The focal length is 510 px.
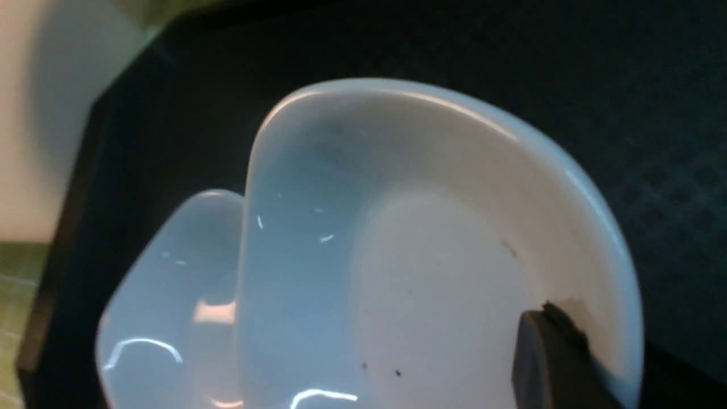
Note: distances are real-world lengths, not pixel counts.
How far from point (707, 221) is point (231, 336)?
0.701 ft

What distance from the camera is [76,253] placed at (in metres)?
0.32

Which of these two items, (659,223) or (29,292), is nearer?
(659,223)

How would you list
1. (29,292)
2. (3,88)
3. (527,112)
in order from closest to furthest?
(527,112) → (3,88) → (29,292)

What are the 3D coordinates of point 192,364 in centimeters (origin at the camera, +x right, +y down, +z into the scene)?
(-9.6, 7.9, 27.3)

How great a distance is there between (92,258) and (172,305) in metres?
0.08

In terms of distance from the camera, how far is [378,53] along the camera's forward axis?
0.860ft

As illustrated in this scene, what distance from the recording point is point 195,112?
331mm

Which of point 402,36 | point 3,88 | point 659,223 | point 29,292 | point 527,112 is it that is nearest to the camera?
point 659,223

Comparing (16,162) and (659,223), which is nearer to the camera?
(659,223)

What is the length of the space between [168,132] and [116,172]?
0.137 ft

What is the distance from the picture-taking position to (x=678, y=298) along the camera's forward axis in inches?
6.73

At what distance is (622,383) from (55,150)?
0.37m

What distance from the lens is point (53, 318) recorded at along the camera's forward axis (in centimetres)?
31.2

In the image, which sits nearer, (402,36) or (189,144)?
(402,36)

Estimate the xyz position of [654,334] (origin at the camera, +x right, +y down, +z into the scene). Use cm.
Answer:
(9.3, 4.0, 17.2)

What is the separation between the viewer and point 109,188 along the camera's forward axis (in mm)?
334

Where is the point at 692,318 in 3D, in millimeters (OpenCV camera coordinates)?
(103, 34, 168)

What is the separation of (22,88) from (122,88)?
5.7cm

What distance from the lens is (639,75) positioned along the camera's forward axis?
0.20 m

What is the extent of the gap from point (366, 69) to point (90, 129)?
0.20m

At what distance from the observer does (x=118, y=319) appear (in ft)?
0.92

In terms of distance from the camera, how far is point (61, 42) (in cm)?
34.0
